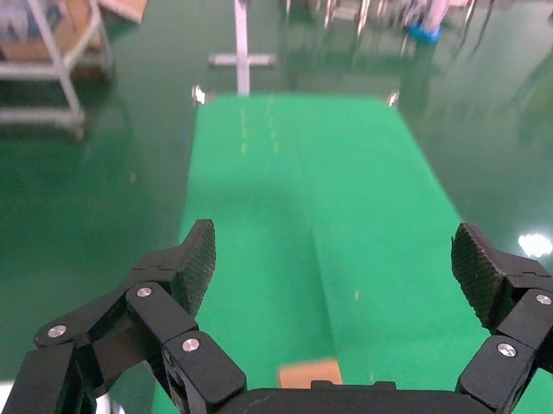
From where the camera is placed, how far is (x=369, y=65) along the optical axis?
114.07 inches

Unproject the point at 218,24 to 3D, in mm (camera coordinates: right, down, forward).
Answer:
(-484, -1546, 3251)

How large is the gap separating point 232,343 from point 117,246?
3.589ft

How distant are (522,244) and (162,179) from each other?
1666mm

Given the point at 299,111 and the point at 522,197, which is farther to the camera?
the point at 522,197

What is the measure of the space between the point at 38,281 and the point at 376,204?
1265 millimetres

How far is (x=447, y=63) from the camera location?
2909 millimetres

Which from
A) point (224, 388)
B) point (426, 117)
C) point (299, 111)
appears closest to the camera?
point (224, 388)

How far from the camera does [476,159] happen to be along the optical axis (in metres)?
2.037

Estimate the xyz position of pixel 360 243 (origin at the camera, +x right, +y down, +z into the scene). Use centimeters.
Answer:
(16.7, 7.2, 73.1)

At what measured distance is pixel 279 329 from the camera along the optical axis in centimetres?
60.8

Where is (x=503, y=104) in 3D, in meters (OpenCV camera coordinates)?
(1.559, -0.706, 2.447)

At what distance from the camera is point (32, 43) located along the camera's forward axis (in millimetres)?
1695

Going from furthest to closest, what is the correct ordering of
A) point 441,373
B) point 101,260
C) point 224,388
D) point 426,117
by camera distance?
point 426,117
point 101,260
point 441,373
point 224,388

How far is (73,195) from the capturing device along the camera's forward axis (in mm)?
1755

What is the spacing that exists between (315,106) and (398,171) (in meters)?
0.357

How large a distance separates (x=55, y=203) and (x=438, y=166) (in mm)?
1876

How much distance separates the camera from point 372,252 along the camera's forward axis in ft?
2.335

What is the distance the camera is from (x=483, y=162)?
2.010 m

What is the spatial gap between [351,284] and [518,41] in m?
3.689

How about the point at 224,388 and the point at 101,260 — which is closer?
the point at 224,388

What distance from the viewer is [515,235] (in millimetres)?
1618
